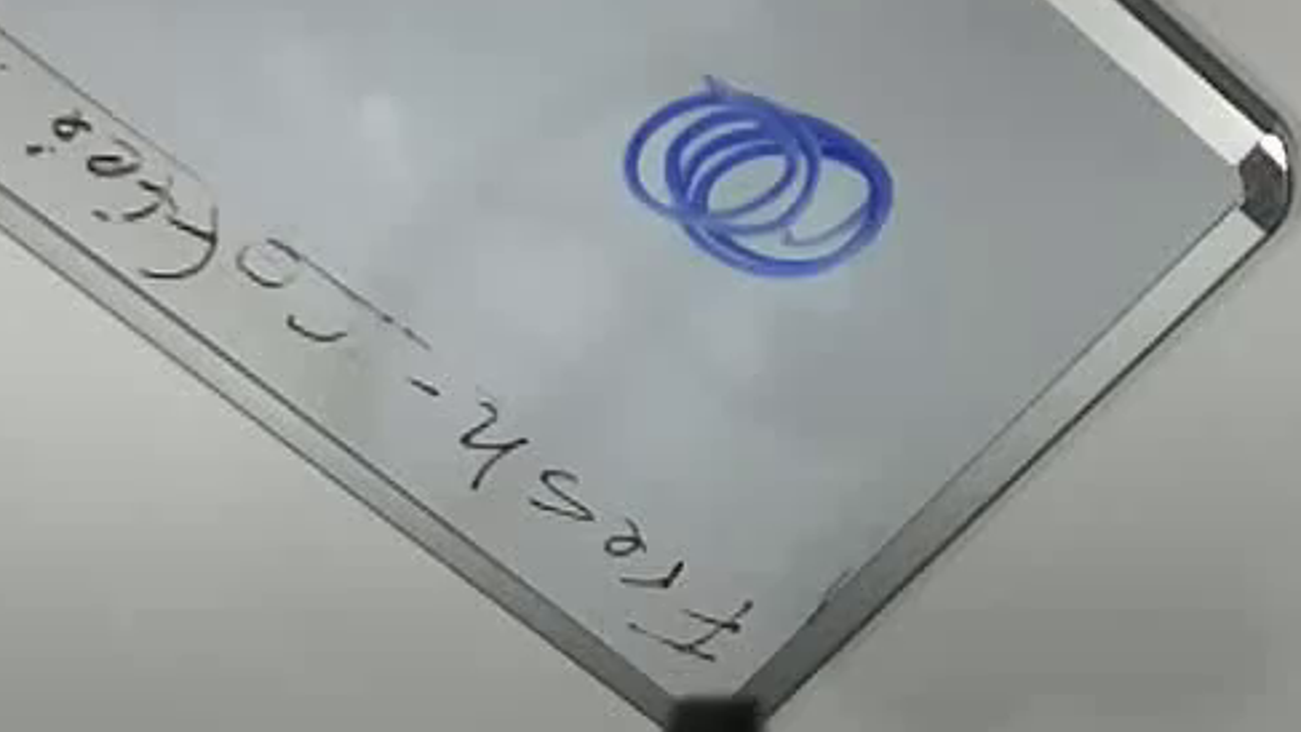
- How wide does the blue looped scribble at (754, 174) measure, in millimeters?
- 48 millimeters.
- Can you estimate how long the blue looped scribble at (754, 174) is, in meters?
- 0.07 meters.
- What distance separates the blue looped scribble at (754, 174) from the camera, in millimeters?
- 536 millimeters.
